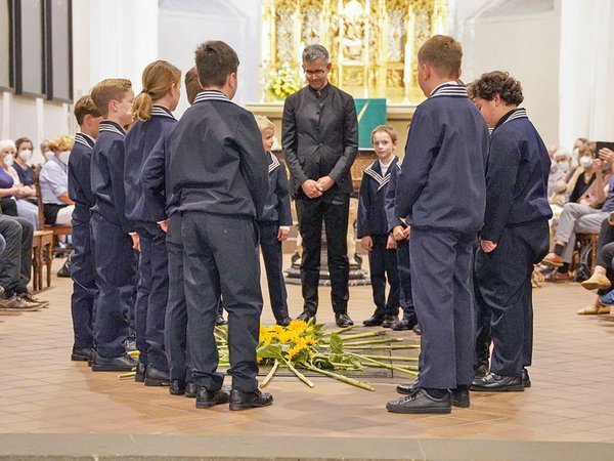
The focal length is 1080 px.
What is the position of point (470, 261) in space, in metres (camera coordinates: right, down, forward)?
(0.78, 0.15, 5.16)

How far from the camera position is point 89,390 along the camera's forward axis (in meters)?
5.55

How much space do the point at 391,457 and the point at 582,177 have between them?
8.78 m

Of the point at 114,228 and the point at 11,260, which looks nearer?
the point at 114,228

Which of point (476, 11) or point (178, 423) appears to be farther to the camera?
point (476, 11)

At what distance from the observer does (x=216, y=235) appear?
5004 mm

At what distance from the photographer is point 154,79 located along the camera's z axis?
561 cm

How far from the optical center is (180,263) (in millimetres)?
5246

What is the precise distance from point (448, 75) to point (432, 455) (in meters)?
1.90

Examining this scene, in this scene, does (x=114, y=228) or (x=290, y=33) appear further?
(x=290, y=33)

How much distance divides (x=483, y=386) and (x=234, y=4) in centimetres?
1360

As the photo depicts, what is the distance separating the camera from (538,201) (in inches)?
223

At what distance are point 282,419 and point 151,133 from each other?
172cm

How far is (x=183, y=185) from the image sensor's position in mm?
5070

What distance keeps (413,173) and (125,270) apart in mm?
1985

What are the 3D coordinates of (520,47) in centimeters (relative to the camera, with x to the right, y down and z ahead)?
(345, -295, 1742)

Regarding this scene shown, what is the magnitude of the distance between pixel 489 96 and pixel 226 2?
13057 millimetres

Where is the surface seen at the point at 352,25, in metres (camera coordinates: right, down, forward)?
(0.71, -3.21, 16.86)

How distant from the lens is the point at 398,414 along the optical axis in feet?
16.5

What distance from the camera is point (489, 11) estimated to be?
17766 millimetres

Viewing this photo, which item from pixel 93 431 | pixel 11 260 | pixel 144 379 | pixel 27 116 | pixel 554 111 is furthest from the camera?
pixel 554 111

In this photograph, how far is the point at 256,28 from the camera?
18.4 m

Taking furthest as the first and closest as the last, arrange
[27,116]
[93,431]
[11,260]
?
[27,116], [11,260], [93,431]
